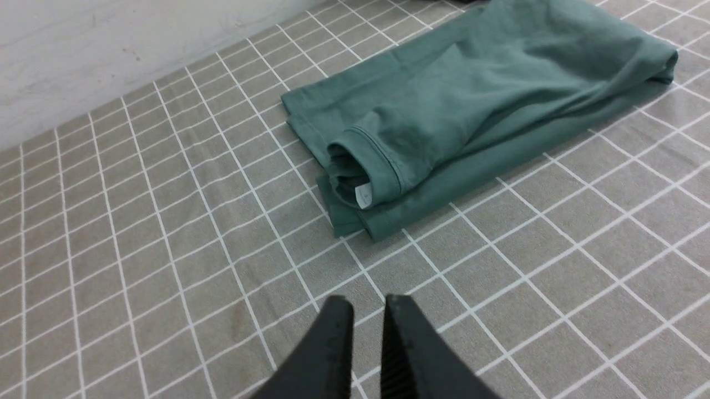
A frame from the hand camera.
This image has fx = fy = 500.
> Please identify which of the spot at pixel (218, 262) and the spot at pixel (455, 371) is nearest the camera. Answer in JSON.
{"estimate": "spot at pixel (455, 371)"}
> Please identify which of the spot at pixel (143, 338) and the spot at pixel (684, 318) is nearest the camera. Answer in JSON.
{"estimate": "spot at pixel (684, 318)"}
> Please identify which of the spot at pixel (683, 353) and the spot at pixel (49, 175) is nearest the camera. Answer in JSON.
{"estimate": "spot at pixel (683, 353)"}
